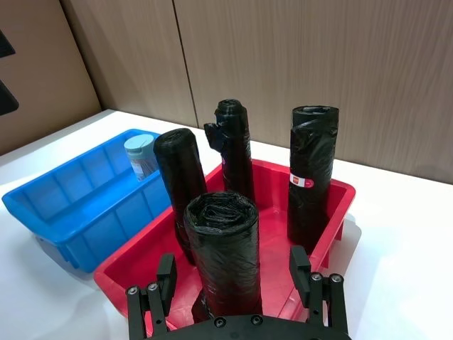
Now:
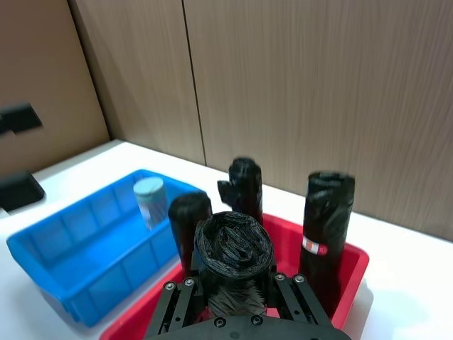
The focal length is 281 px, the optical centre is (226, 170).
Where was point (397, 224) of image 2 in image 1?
[387, 169]
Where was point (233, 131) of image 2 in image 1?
[223, 89]
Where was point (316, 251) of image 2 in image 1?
[302, 185]
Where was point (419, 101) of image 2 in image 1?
[407, 36]
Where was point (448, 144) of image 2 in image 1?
[435, 80]
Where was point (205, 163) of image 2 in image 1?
[197, 126]
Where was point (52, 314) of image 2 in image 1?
[52, 264]
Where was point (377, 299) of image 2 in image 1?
[365, 234]
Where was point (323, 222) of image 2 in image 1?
[308, 153]
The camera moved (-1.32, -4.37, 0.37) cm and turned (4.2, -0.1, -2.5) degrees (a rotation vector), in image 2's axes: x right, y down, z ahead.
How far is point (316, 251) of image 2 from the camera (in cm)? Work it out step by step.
In image 1: (302, 185)
Lens distortion: small
With the camera's turn undone = (302, 185) rotated by (-4.2, 0.1, 2.5) degrees = (302, 209)
Shift in y = 209 − 251 = -42 px
Pixels from centre = 209 − 170 = 39 px
Depth = (focal length × move down − pixels from centre × move ahead) / shift = (281 × (-4.37) − 39 × 0.37) / (-42) = (-1227.97 − 14.43) / (-42) = -1242.4 / (-42) = 29.6 cm
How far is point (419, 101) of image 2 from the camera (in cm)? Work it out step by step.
In image 1: (407, 36)
Lens distortion: small
With the camera's turn undone = (407, 36) rotated by (-4.2, 0.1, 2.5) degrees = (407, 68)
Shift in y = 68 − 101 = -33 px
Pixels from centre = 68 − 170 = -102 px
Depth = (focal length × move down − pixels from centre × move ahead) / shift = (281 × (-4.37) − (-102) × 0.37) / (-33) = (-1227.97 − (-37.74)) / (-33) = -1190.23 / (-33) = 36.1 cm
